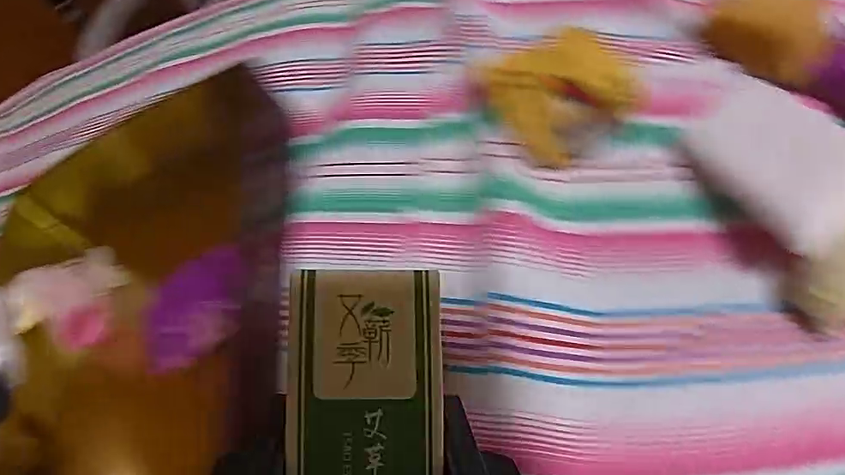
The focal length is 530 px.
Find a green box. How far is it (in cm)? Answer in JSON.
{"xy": [362, 434], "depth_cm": 9.7}
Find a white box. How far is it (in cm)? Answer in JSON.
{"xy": [785, 172], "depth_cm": 15.9}
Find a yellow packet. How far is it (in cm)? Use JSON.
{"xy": [562, 91], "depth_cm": 21.2}
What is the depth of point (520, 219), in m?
0.227
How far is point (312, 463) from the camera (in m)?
0.096
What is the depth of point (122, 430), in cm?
28.2
